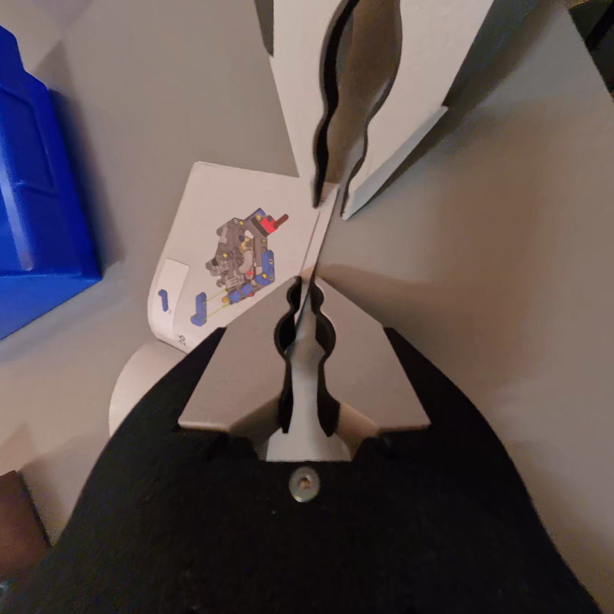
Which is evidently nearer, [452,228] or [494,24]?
[494,24]

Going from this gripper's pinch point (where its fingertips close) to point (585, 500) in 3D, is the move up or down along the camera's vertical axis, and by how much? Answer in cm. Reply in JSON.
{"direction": "down", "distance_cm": 10.0}

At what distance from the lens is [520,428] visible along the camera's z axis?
0.122m

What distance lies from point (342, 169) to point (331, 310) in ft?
0.296

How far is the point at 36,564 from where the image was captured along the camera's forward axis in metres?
0.227

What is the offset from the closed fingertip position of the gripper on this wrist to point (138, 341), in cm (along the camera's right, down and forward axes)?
(-13.1, 4.1, 4.8)

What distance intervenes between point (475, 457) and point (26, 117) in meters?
0.320

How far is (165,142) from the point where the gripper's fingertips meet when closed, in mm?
151

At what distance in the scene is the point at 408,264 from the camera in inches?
5.37

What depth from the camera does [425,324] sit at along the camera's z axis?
0.441ft

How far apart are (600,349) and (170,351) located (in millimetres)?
240

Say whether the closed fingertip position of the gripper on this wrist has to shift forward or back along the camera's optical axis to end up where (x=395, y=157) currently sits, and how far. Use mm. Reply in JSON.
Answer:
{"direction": "back", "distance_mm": 45}

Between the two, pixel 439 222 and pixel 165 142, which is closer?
pixel 439 222

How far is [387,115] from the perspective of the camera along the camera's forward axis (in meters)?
0.096

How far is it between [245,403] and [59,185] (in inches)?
9.48

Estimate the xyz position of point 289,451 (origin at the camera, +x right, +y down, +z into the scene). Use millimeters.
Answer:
(-11, 90, 161)

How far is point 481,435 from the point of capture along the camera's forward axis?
0.063 meters

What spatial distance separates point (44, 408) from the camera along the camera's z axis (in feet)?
0.790

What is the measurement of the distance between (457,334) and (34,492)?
1.298 feet

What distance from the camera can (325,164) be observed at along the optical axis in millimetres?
128

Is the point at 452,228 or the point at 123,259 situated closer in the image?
the point at 452,228

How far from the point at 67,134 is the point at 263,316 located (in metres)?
0.271

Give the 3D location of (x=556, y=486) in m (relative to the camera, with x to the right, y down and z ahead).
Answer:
(0.114, 0.082, 0.118)

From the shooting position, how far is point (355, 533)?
0.044 metres

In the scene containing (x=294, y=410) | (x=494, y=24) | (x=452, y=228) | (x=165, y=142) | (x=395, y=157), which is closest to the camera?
(x=494, y=24)

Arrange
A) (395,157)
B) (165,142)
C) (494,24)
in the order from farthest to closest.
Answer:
(165,142)
(395,157)
(494,24)

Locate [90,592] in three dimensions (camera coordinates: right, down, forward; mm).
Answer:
(-32, 42, 38)
